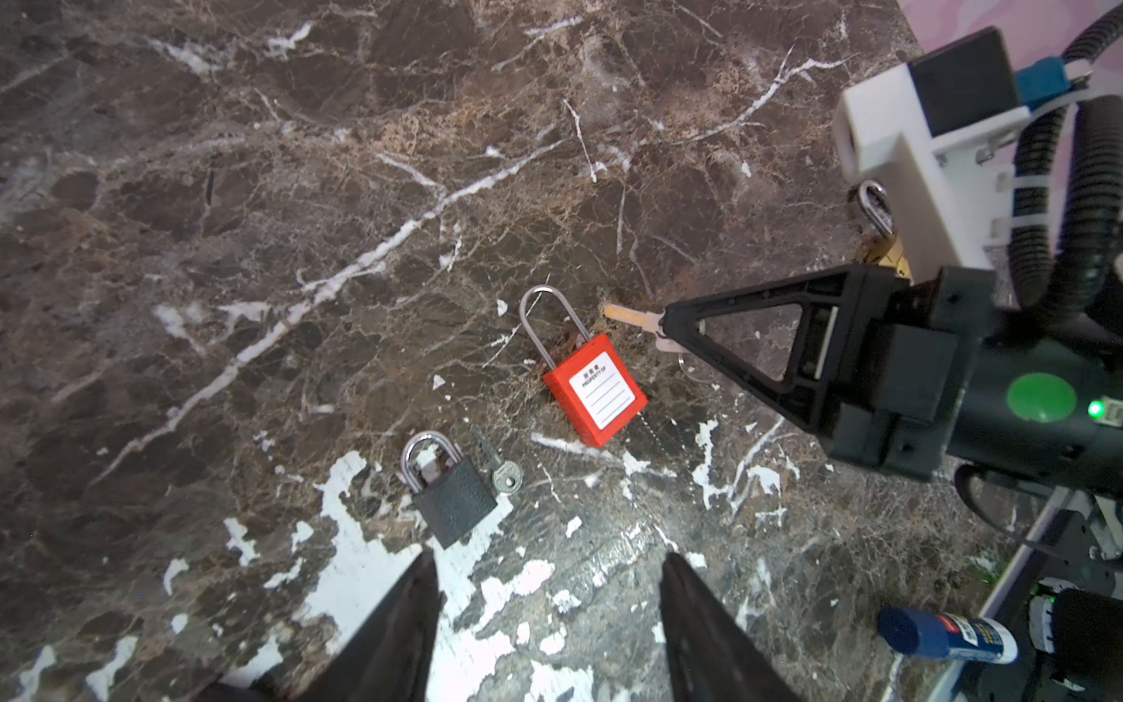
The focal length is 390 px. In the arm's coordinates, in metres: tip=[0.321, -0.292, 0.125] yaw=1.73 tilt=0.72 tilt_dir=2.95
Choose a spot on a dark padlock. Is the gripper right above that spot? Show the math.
Dark padlock: at (454, 501)
Where the gripper would land: (479, 507)
Gap right in the image ≈ -0.013 m
Gap up in the image ≈ 0.004 m
Image right, in the arm's axes = (cos(yaw), sin(yaw)) = (cos(1.73), sin(1.73)) = (-0.159, 0.987)
Image up, in the arm's axes = (-sin(yaw), cos(yaw)) = (-0.987, -0.159)
Move = gap right × image right + gap up × image up = -0.013 × (-0.159, 0.987) + 0.004 × (-0.987, -0.159) = (-0.002, -0.013) m
Goal = tip + move = (0.321, -0.292) + (-0.002, -0.013) = (0.319, -0.305) m
Distance to move = √((-0.002)² + (-0.013)²) = 0.013 m
Lined up (within 0.02 m)? 0.013 < 0.02, so yes
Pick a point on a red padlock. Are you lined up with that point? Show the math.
Red padlock: at (594, 388)
Where the gripper would land: (479, 507)
Gap right in the image ≈ 0.059 m
Gap up in the image ≈ 0.055 m
Image right, in the arm's axes = (cos(yaw), sin(yaw)) = (cos(1.73), sin(1.73)) = (-0.159, 0.987)
Image up, in the arm's axes = (-sin(yaw), cos(yaw)) = (-0.987, -0.159)
Move = gap right × image right + gap up × image up = 0.059 × (-0.159, 0.987) + 0.055 × (-0.987, -0.159) = (-0.064, 0.049) m
Goal = tip + move = (0.321, -0.292) + (-0.064, 0.049) = (0.257, -0.243) m
Distance to move = √((-0.064)² + 0.049²) = 0.081 m
Lined up (within 0.02 m)? 0.081 ≥ 0.02, so no
